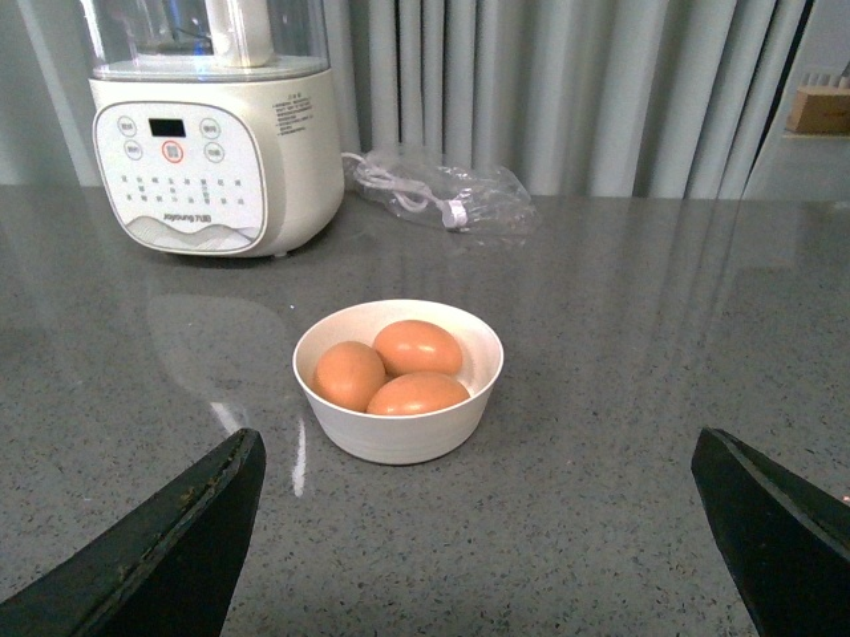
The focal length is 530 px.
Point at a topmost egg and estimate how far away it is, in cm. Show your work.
Location: (412, 345)
Edge pixels: (375, 347), (460, 347)
Apparent span = 460 - 375 = 85 px
Physical span ≈ 5.2 cm
Depth = focal length * physical span / apparent span = 530 * 5.2 / 85 = 32.4 cm
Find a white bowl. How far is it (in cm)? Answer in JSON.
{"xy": [379, 438], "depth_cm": 26.7}
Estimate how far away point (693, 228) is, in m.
0.617
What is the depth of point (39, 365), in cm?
37.1
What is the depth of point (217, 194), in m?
0.457
